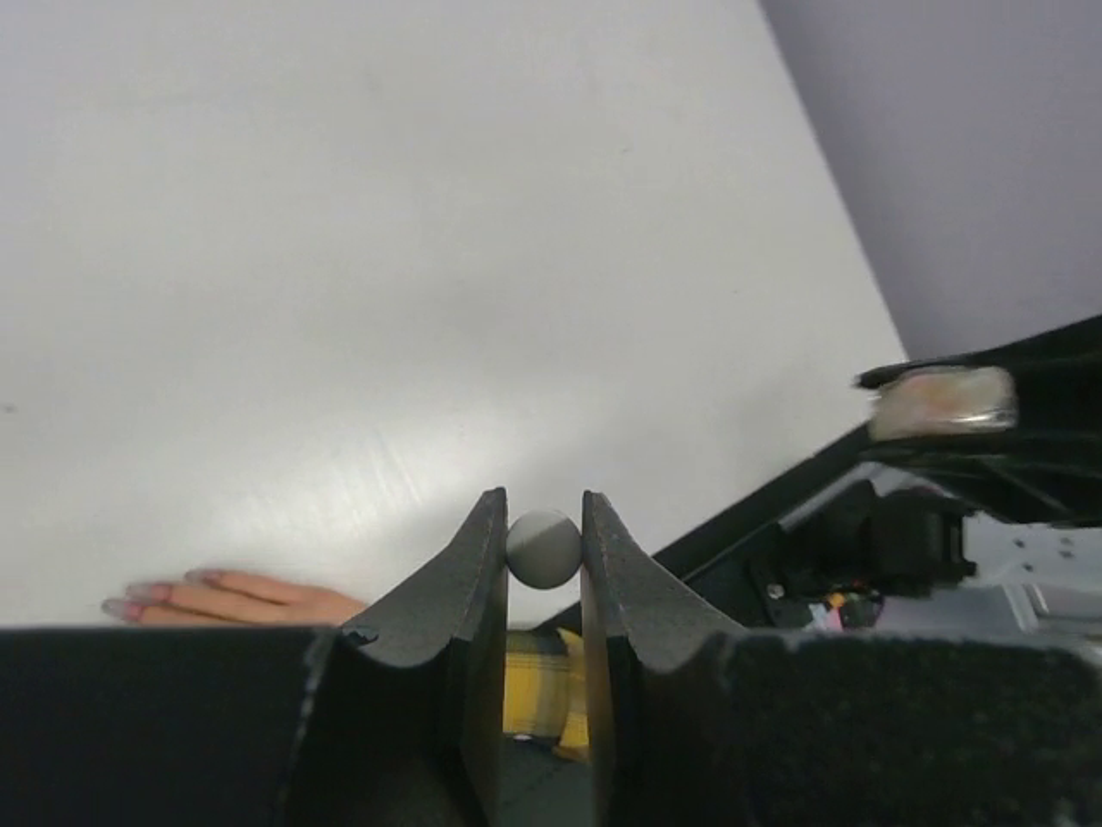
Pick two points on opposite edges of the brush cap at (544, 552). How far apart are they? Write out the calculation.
Actual size: about 1.4 cm
Opposite edges: (544, 512), (544, 590)
Size in the image = 590 - 512 = 78 px
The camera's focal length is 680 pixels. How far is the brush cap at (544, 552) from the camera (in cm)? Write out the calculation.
Distance from the camera = focal length * actual size / size in the image = 680 * 1.4 / 78 = 12.2 cm
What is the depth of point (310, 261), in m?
0.478
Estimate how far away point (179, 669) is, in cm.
3.3
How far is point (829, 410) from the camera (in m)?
0.706
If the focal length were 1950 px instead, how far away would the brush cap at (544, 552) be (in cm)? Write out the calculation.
Distance from the camera = focal length * actual size / size in the image = 1950 * 1.4 / 78 = 35.0 cm
